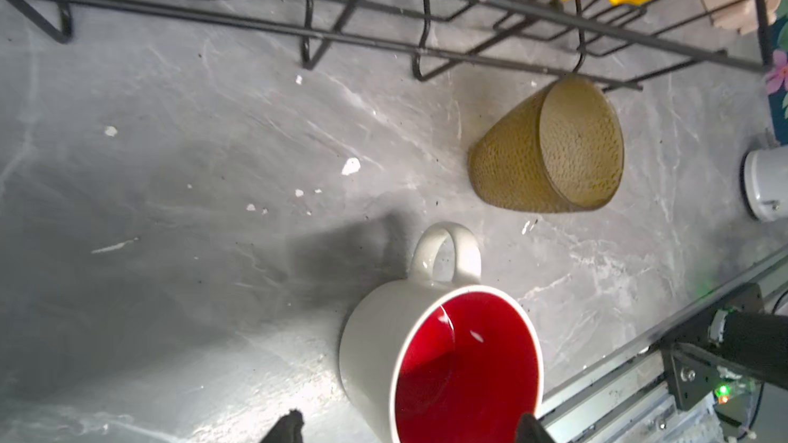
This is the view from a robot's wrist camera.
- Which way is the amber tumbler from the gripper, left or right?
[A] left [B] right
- B
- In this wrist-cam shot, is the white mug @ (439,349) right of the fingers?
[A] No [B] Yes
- B
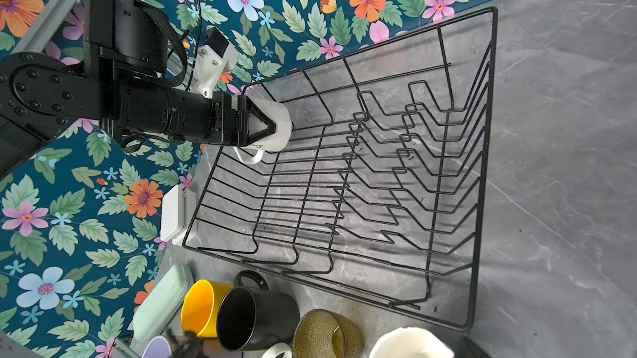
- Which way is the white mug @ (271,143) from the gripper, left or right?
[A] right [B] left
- B
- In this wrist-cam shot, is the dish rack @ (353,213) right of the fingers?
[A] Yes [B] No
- A
